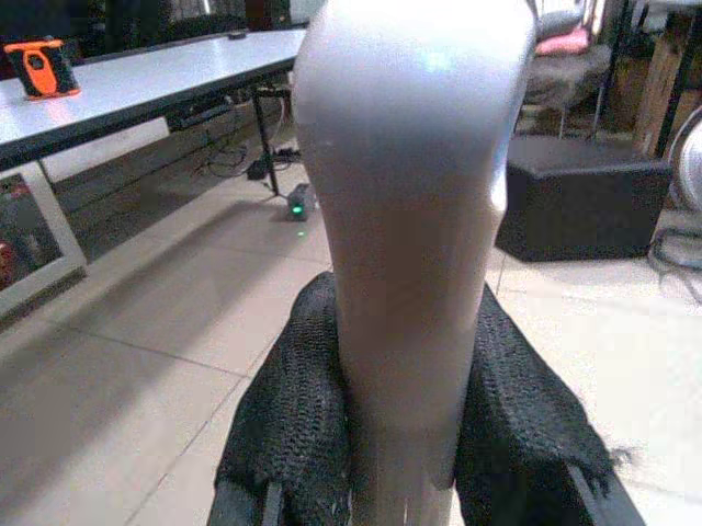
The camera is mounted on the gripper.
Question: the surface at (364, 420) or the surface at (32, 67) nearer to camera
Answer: surface at (364, 420)

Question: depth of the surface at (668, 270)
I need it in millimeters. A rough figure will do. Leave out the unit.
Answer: 1212

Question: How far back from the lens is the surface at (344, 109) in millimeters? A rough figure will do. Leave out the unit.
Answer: 62

